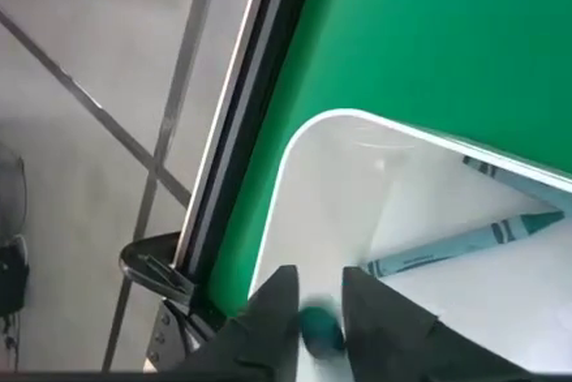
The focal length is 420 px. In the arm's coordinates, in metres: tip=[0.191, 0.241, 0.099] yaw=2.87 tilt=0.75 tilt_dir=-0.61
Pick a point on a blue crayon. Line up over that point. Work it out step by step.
Blue crayon: at (517, 227)
Going straight down, the gripper lands at: (459, 233)
Error right in the picture ~ 0.024 m
Error up in the picture ~ 0.005 m
Picture right, in the arm's axes = (cos(yaw), sin(yaw)) = (cos(2.87), sin(2.87)) = (-0.963, 0.268)
Picture up, in the arm's axes = (-sin(yaw), cos(yaw)) = (-0.268, -0.963)
Move = error right * picture right + error up * picture up = 0.024 * (-0.963, 0.268) + 0.005 * (-0.268, -0.963) = (-0.024, 0.002) m
New position = tip + move = (0.191, 0.241) + (-0.024, 0.002) = (0.167, 0.243) m
Length of the move = sqrt((-0.024)**2 + 0.002**2) = 0.024 m
Lined up before the move (within 0.02 m)? 0.024 >= 0.02, so no
